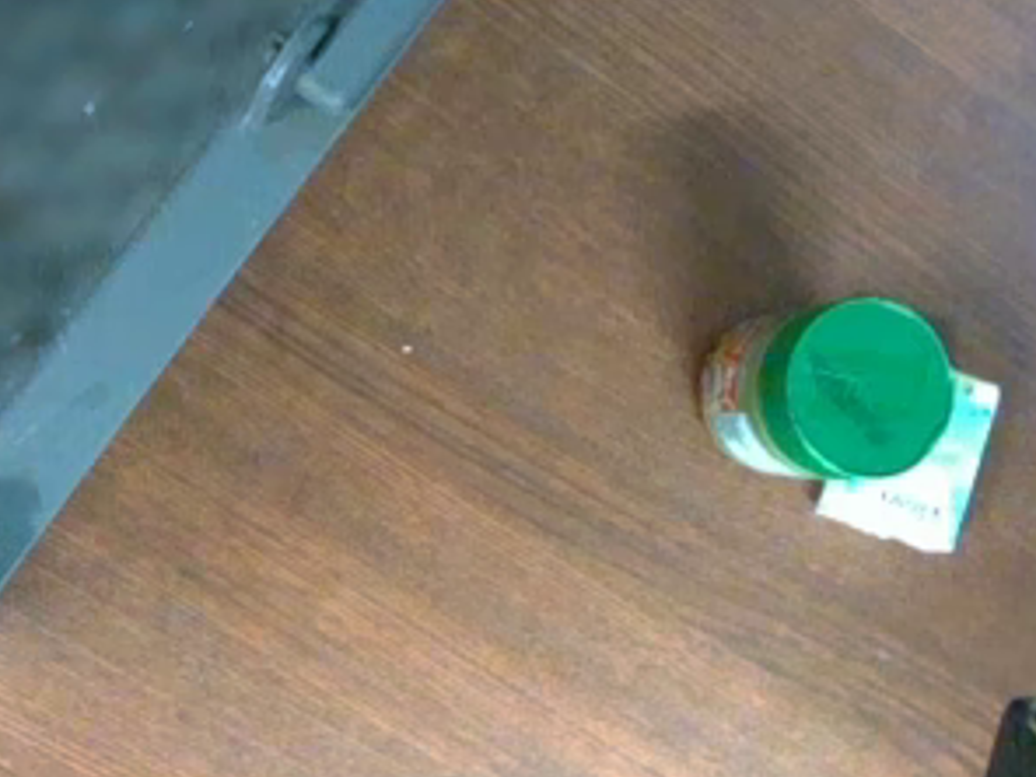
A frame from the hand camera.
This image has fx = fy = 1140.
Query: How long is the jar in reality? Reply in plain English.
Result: From one end to the other, the jar is roughly 9.5 cm.
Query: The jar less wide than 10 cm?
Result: yes
